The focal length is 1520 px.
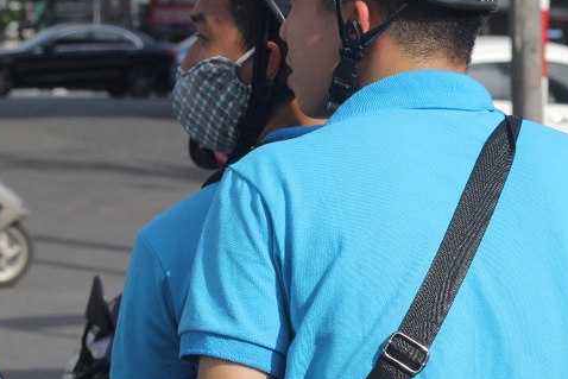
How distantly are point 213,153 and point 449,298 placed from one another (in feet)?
4.20

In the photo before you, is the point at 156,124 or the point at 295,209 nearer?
the point at 295,209

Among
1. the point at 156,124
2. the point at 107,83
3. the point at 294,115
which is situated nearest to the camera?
the point at 294,115

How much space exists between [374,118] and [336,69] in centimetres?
12

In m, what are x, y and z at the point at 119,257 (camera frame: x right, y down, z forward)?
(-1.17, 0.48, 10.92)

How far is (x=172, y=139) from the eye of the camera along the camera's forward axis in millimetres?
19722

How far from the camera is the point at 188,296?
5.19ft

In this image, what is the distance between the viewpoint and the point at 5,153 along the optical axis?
59.8 feet

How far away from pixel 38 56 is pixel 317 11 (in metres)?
30.4

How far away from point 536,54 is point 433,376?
3.63 metres

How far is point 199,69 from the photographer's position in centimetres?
237

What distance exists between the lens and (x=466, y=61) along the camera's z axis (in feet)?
5.85

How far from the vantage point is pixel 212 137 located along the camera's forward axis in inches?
93.7

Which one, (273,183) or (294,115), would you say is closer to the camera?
(273,183)

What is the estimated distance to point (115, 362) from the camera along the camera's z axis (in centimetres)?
187

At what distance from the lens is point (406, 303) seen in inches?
60.0

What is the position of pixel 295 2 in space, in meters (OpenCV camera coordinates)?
(0.01, -0.22, 1.78)

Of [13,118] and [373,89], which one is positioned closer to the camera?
[373,89]

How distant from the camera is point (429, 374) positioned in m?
1.53

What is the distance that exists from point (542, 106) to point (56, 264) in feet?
20.3

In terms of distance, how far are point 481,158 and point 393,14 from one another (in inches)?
8.0

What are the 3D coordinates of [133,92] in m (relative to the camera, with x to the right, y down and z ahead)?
(-3.10, -2.02, 31.50)

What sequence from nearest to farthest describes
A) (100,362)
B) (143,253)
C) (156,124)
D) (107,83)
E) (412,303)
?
(412,303) → (143,253) → (100,362) → (156,124) → (107,83)
